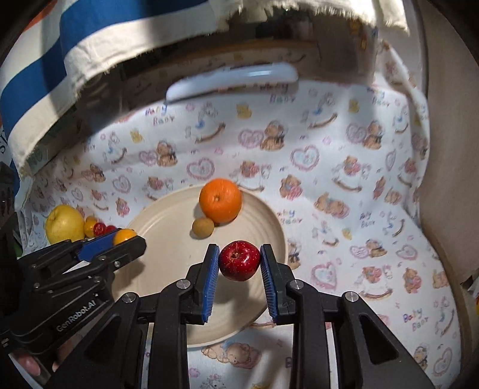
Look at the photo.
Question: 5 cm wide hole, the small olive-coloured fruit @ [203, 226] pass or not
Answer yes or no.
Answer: yes

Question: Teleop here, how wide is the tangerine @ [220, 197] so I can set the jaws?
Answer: 4.7 cm

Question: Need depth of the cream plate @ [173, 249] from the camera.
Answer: 19.7 cm

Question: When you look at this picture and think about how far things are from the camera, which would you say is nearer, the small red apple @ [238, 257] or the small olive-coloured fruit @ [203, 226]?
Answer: the small red apple

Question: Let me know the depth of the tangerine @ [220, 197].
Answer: 19.8 cm

